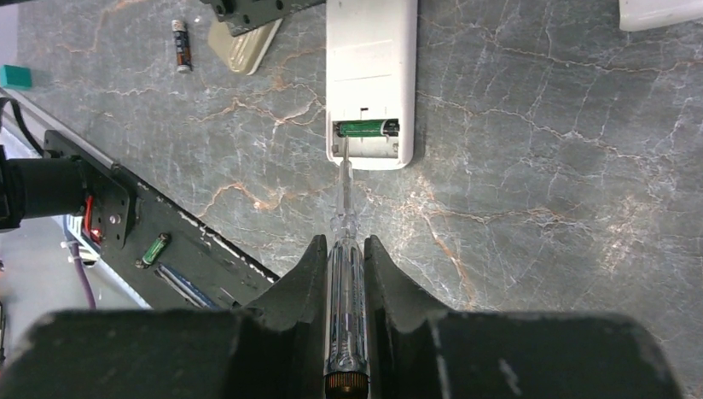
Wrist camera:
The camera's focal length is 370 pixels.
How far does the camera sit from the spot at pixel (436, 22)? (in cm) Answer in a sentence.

Measured from the camera, the spot at pixel (436, 22) is 20.1 cm away.

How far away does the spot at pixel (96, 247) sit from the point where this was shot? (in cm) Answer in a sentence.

The spot at pixel (96, 247) lies at roughly 43.1 cm from the camera.

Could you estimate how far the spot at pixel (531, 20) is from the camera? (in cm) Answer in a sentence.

The depth of the spot at pixel (531, 20) is 17.7 cm.

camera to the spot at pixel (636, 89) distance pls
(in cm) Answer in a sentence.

Judging by eye, the spot at pixel (636, 89) is 15.9 cm from the camera.

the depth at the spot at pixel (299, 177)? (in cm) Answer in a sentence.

In this image, the depth of the spot at pixel (299, 177) is roughly 26.1 cm.

